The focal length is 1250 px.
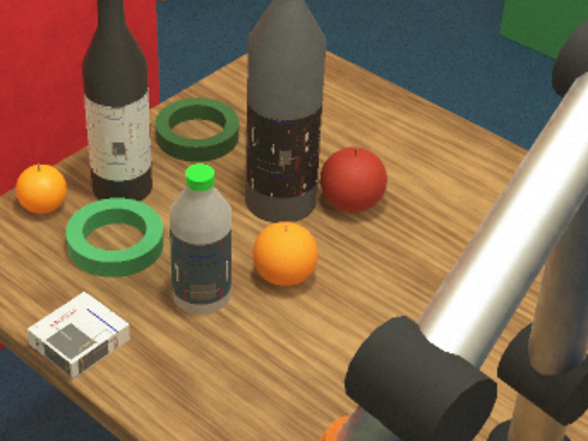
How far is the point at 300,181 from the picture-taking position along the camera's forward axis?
58.39 inches

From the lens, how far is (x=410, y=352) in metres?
0.787

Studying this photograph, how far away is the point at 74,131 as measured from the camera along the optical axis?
204.6 centimetres

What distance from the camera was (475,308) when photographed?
0.811 metres

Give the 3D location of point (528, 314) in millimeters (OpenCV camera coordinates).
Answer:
(261, 105, 1416)

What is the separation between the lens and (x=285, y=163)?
1459 millimetres

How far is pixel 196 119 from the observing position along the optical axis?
1.674 meters

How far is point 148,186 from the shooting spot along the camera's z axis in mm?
1541

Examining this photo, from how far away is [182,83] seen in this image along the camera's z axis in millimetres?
2804

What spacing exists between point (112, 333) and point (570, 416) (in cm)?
48.4

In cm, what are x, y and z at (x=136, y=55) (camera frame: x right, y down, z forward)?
(-18.1, -18.9, 142.0)

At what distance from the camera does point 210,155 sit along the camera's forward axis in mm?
1602

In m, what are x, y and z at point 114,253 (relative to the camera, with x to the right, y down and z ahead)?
(-0.208, 0.038, 1.431)
